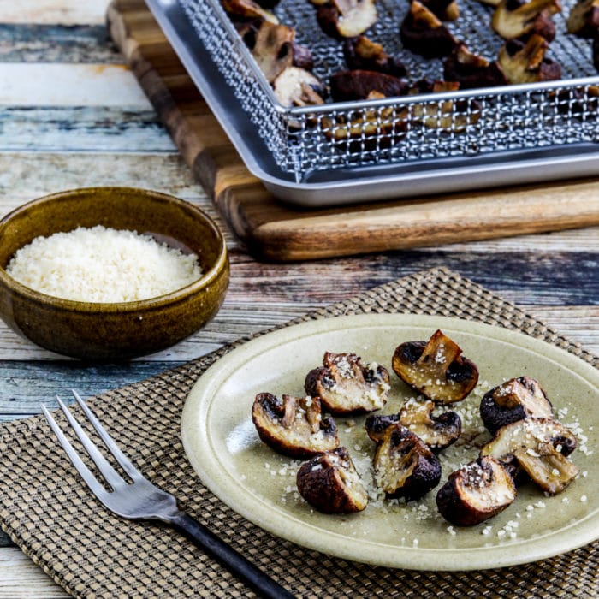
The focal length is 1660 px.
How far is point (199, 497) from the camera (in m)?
0.62
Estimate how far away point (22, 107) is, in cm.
94.5
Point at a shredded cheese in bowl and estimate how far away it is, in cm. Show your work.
Location: (102, 266)
Edges: (8, 264), (201, 271)
Size in pixels = √((201 − 8)² + (271 − 264)²) = 193 px
Actual size ≈ 8.2 cm
Depth = focal length × actual size ÷ size in pixels = 1660 × 8.2 ÷ 193 = 70.5 cm
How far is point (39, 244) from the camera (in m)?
0.72
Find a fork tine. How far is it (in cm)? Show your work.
Location: (75, 457)
Edges: (41, 405), (103, 500)
Size in pixels = √((103 − 41)² + (500 − 405)²) = 113 px
Actual size ≈ 4.2 cm
Depth = focal length × actual size ÷ size in pixels = 1660 × 4.2 ÷ 113 = 61.7 cm
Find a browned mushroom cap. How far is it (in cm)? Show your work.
Location: (536, 451)
Edges: (496, 432), (578, 471)
Size in pixels = √((578 − 496)² + (471 − 432)²) = 91 px
Actual size ≈ 3.2 cm
Depth = focal length × actual size ÷ size in pixels = 1660 × 3.2 ÷ 91 = 58.4 cm
